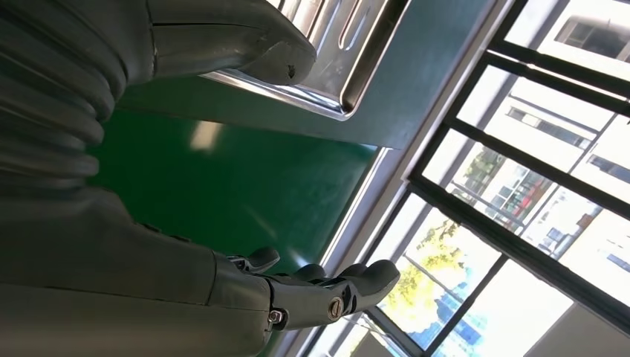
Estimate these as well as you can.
The surface at x=532, y=315 vs the surface at x=327, y=26, which is nearer the lens?

The surface at x=327, y=26

The surface at x=589, y=304 vs the surface at x=498, y=267, which is nearer the lens?

The surface at x=589, y=304

The surface at x=342, y=88 vs the surface at x=400, y=326, which is nearer the lens?

The surface at x=342, y=88

